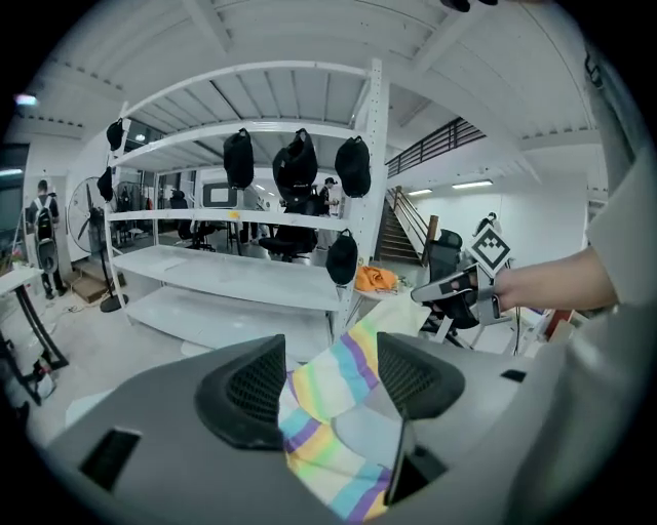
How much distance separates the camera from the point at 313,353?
939mm

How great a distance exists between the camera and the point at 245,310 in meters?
1.253

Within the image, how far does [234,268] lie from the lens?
3.285 ft

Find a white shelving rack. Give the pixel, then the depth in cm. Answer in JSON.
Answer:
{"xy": [257, 216], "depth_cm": 64.6}

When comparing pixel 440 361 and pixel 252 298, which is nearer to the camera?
pixel 440 361

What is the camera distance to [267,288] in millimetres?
831

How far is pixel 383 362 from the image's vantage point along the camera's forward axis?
82mm

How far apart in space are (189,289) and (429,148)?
19.051 feet

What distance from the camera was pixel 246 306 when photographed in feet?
4.293

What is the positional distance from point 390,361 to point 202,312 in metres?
1.558

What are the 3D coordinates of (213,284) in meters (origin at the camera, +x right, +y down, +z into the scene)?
(-0.648, 0.130, 0.740)

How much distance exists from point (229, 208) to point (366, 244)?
950mm

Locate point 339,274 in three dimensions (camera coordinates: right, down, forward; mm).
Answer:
(46, 58, 684)

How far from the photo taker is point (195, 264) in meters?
0.921

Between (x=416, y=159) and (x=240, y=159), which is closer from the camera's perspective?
(x=240, y=159)

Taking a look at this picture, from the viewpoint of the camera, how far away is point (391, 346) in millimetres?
75

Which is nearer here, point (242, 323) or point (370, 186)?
point (370, 186)

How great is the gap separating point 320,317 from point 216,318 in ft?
2.949
